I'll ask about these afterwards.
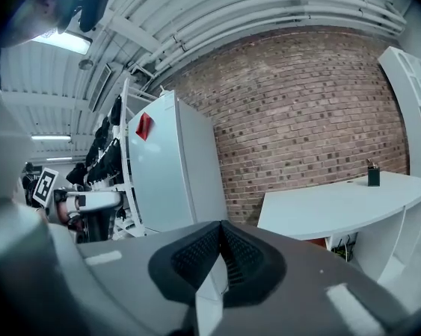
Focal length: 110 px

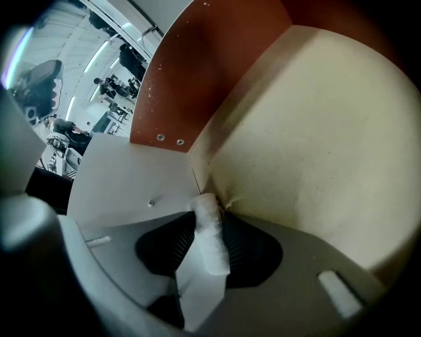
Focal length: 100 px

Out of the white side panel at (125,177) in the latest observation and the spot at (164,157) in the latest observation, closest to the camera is the white side panel at (125,177) in the latest observation.
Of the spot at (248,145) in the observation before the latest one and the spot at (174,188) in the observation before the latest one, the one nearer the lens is the spot at (174,188) in the observation before the latest one.
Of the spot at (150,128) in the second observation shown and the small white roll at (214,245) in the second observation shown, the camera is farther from the spot at (150,128) in the second observation shown.
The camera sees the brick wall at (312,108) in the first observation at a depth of 679 mm.
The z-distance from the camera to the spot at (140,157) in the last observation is 124 mm.
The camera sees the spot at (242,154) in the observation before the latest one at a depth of 1026 mm.
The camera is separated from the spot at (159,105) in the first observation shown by 617 mm.
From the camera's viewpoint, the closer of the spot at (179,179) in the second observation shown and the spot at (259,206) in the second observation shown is the spot at (259,206) in the second observation shown.
